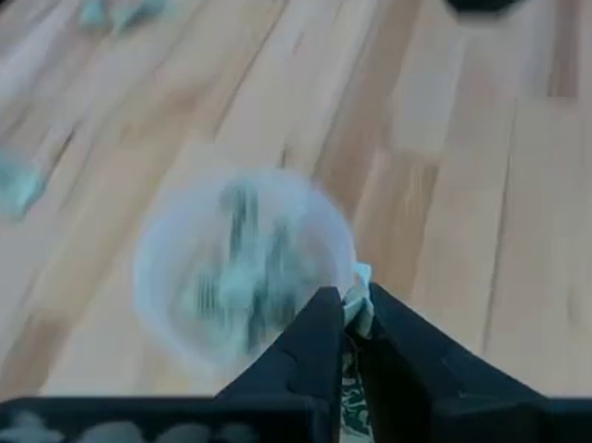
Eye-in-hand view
The estimated depth of the spot at pixel [500, 233] from the camera is 28.9 centimetres.
The distance of the spot at pixel [68, 13] from the spot at pixel [5, 122] is about 12.7 centimetres.
The z-distance from the camera to the spot at pixel [5, 122] is 35.6 centimetres.
Looking through the camera, the spot at pixel [535, 289] is about 27.0 centimetres away.
Looking at the spot at pixel [68, 13] and the spot at pixel [160, 145], the one further back is the spot at pixel [68, 13].
From where the picture was taken, the spot at pixel [168, 228] is about 24.7 centimetres away.
Between the spot at pixel [500, 233] and the spot at pixel [168, 228], the distance is 19.6 centimetres.
